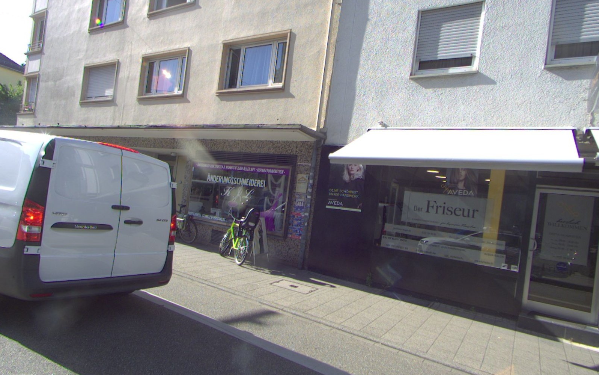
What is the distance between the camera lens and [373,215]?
7761mm

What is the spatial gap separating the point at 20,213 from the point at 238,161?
6.75m

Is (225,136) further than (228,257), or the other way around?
(225,136)

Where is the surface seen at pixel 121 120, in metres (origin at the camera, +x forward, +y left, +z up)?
(12.80, 6.28, 2.25)

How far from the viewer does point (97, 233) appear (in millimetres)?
3733

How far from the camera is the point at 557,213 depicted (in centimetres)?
661

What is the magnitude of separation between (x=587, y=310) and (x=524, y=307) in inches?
79.3

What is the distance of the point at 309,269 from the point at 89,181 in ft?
18.7

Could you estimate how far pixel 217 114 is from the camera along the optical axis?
10.5m

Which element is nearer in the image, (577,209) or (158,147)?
(577,209)

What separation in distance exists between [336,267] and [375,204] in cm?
157

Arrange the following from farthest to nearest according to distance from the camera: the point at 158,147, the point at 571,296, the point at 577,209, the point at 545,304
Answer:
the point at 158,147, the point at 571,296, the point at 545,304, the point at 577,209

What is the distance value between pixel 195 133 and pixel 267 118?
208 cm

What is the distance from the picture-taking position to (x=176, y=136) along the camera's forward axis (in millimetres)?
10855

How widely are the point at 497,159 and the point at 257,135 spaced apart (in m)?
5.40

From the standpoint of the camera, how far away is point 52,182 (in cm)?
337

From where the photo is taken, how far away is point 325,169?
852 cm

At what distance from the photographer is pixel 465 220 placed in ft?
22.9

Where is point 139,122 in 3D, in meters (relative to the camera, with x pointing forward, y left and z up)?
(12.24, 5.39, 2.09)

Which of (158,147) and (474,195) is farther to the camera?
(158,147)

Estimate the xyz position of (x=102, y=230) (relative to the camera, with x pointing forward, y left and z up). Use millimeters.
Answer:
(3666, 2009, -421)

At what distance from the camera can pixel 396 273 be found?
7.44 m

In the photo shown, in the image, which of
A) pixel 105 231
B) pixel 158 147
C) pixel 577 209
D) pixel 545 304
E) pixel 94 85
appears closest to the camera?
pixel 105 231
